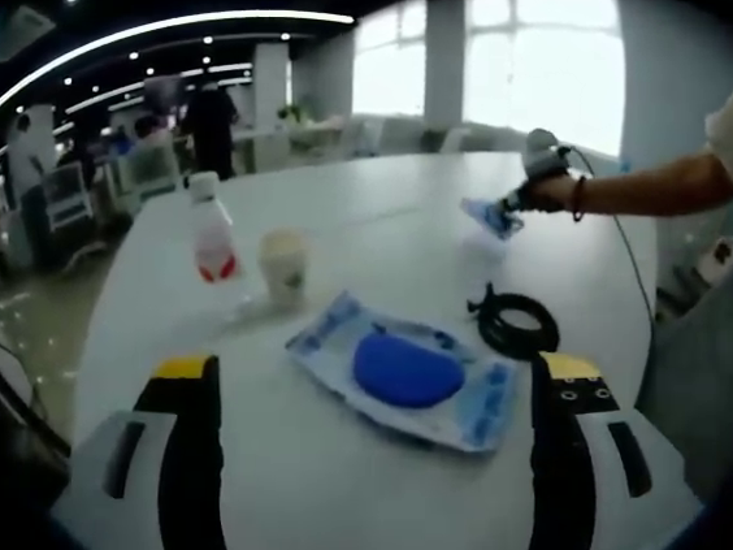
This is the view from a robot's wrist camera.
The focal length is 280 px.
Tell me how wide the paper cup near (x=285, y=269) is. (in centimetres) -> 5.2 cm.
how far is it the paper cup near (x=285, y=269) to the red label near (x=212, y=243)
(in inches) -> 3.4 in.
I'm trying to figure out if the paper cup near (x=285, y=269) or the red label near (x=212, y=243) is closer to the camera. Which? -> The red label.
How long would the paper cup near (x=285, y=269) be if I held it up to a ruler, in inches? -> 3.8 in.
